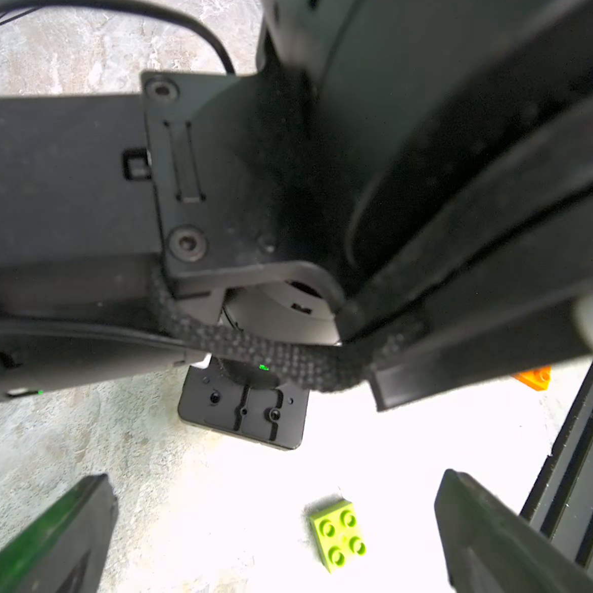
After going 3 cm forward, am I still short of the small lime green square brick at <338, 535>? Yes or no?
yes

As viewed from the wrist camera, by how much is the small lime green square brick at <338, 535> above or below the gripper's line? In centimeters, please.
I'd say 17 cm down.

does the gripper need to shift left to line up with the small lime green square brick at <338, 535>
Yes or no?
no

